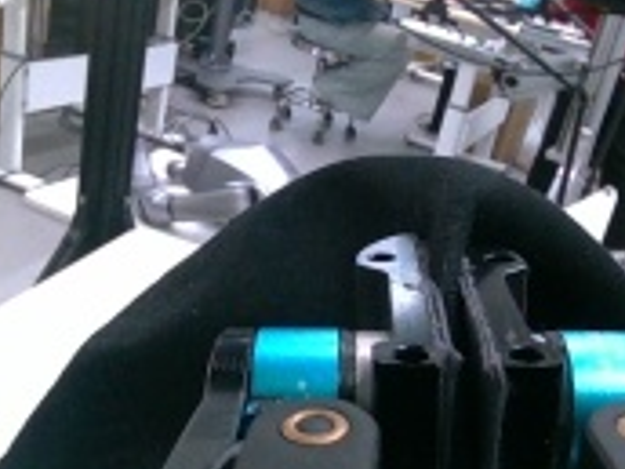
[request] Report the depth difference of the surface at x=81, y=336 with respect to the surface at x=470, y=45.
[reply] -93 cm
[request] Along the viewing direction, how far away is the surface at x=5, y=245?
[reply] 215 cm
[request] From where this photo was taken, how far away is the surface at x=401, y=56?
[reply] 346 cm
